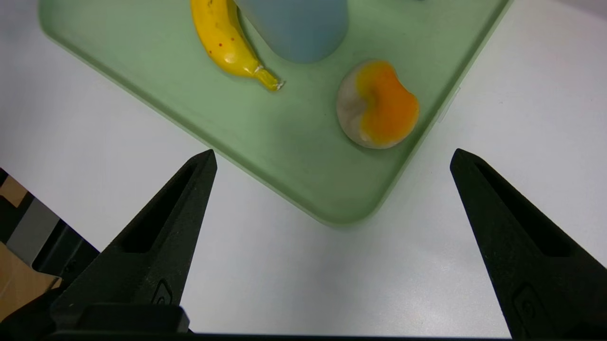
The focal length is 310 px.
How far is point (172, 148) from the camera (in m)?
0.27
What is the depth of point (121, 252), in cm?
6.8
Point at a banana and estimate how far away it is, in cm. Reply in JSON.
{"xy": [226, 45], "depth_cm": 23.5}
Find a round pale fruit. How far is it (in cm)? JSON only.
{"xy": [378, 107], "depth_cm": 19.6}
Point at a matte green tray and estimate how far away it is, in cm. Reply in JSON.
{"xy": [272, 130], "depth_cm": 25.3}
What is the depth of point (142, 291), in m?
0.06
